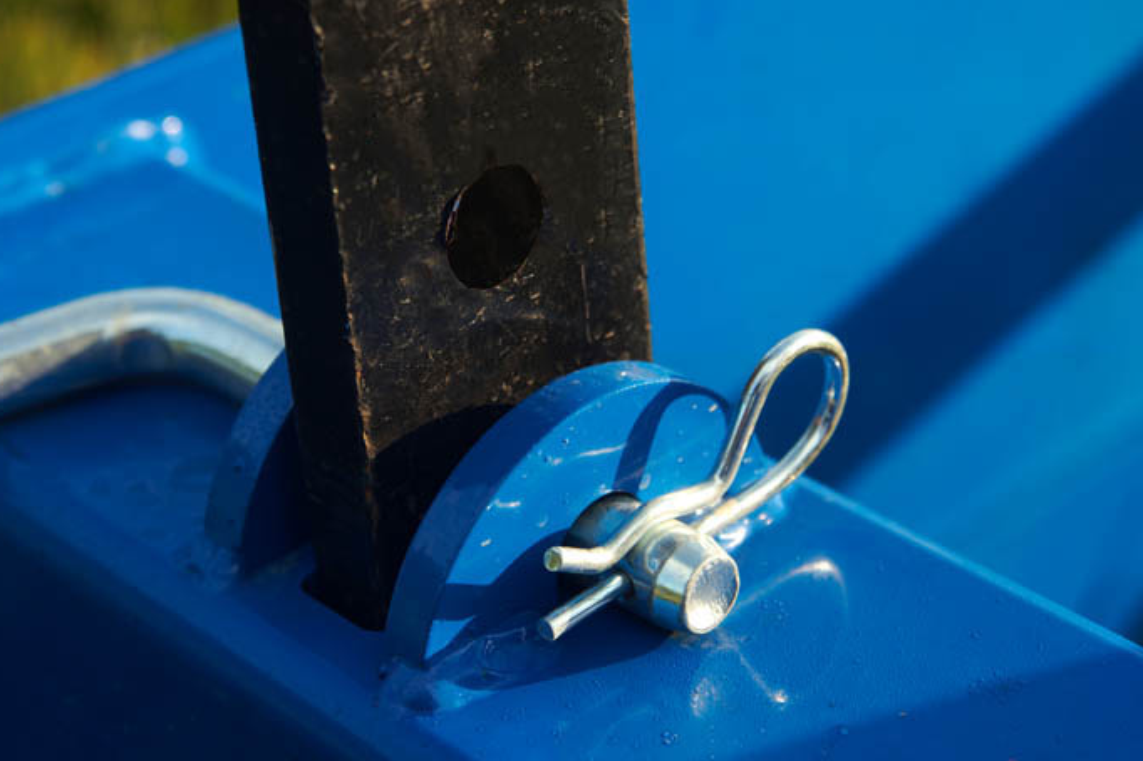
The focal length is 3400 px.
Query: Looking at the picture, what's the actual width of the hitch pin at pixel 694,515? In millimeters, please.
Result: approximately 20 millimetres
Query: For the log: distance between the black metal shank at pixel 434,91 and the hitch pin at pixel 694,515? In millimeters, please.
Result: approximately 107 millimetres
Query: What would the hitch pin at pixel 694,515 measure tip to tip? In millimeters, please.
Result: approximately 82 millimetres
